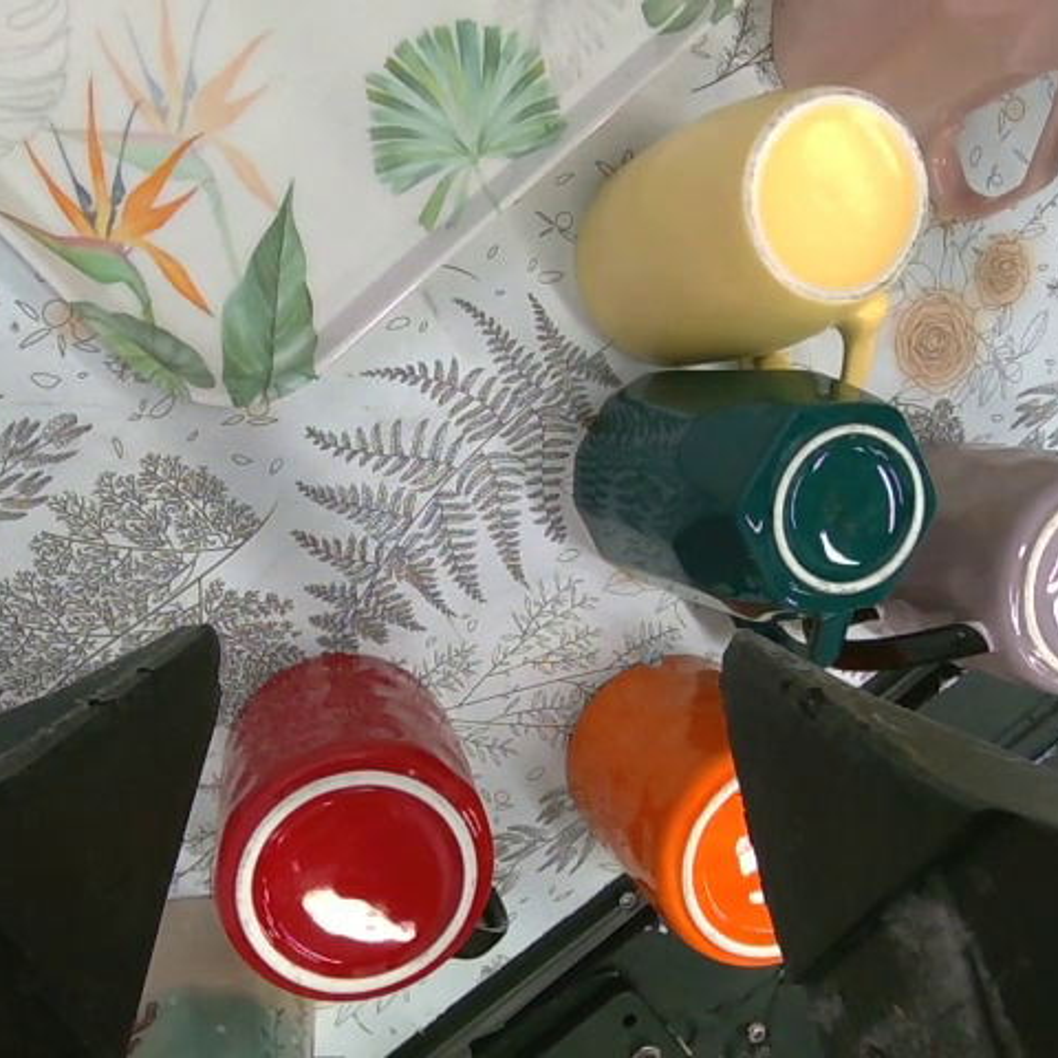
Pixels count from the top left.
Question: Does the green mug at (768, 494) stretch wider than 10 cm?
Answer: Nope

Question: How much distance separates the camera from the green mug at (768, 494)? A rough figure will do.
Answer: Somewhere near 23 cm.

